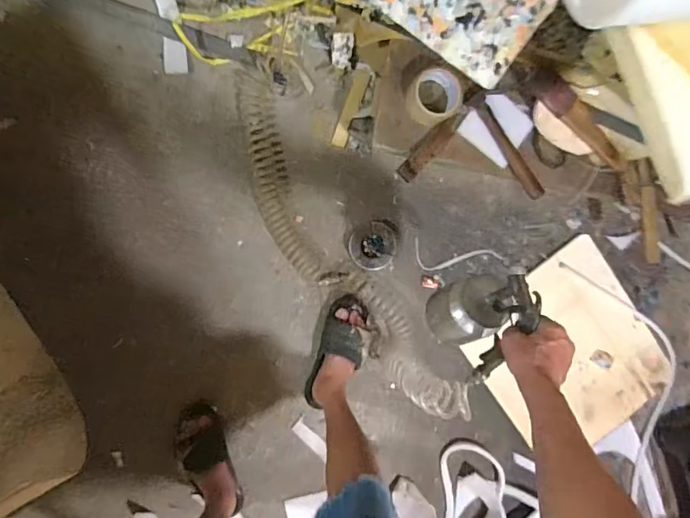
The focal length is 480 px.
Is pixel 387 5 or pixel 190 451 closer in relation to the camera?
pixel 387 5

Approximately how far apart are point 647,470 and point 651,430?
106 millimetres

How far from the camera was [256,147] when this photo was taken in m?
1.066

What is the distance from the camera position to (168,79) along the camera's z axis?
3.477 ft

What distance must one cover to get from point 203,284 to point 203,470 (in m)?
0.423

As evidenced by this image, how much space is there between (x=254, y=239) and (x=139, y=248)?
271 millimetres

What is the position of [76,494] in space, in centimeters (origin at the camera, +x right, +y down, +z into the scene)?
(-65.8, 57.4, 115.5)

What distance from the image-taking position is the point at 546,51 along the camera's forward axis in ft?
2.828

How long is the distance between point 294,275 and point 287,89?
421 millimetres

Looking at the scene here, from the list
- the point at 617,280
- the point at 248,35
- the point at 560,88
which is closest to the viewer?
the point at 560,88

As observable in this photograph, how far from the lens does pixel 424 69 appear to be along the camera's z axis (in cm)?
90.1

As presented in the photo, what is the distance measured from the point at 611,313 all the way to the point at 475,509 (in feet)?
1.964

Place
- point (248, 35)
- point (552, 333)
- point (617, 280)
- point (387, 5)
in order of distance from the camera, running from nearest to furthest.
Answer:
point (552, 333)
point (387, 5)
point (248, 35)
point (617, 280)

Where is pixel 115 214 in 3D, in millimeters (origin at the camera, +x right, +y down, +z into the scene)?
(-525, -101, 1082)

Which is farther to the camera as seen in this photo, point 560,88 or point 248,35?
point 248,35

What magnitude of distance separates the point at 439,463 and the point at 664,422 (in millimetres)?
606

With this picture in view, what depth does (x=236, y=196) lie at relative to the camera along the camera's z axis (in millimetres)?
1074

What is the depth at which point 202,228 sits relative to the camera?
42.61 inches

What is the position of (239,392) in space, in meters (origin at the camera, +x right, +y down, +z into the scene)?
(-0.248, 0.312, 1.118)

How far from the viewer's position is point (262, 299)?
3.632ft

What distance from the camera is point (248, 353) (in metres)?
1.117

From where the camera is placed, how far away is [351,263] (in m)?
1.127
